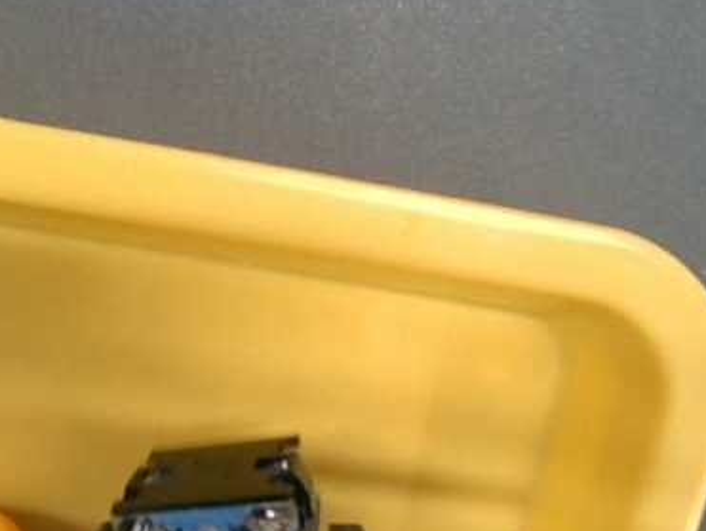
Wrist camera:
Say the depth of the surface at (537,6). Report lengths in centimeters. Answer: 17.1 cm
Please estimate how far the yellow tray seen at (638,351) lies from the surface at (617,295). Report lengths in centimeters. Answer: 1.6 cm
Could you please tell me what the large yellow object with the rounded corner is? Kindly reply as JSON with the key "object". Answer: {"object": "tray"}
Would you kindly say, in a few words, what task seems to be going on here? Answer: Possibly handling items in a tray
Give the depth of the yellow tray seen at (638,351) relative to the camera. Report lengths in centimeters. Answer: 16.3 cm
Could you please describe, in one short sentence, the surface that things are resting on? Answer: A yellow tray holding a few items sits on a plain dark grey surface.
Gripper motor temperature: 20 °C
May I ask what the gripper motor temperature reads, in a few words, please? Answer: 20 °C
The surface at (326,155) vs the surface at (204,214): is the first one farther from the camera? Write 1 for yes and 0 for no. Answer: 1
